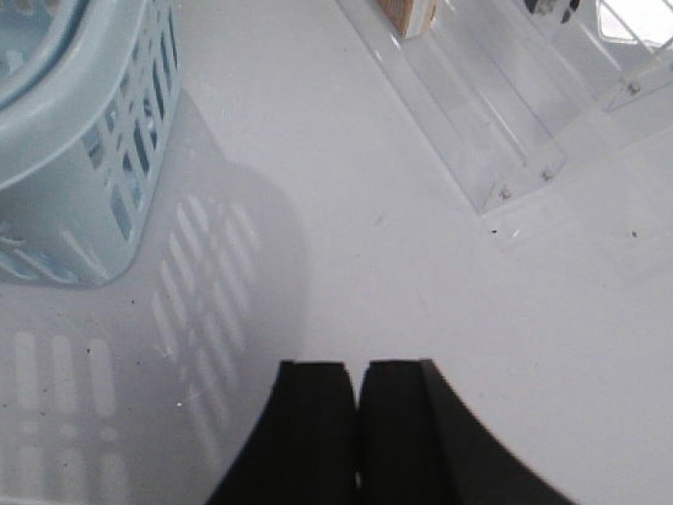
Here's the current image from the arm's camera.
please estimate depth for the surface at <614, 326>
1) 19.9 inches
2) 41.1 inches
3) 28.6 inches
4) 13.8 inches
4
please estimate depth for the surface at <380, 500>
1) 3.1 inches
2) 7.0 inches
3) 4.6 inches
1
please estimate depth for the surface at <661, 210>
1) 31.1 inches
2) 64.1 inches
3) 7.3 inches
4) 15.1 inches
4
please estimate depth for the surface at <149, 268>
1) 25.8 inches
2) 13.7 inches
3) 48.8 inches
2
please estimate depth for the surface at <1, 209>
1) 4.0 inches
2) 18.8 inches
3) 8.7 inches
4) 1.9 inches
3
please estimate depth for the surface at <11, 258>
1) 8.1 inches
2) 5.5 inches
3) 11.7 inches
3
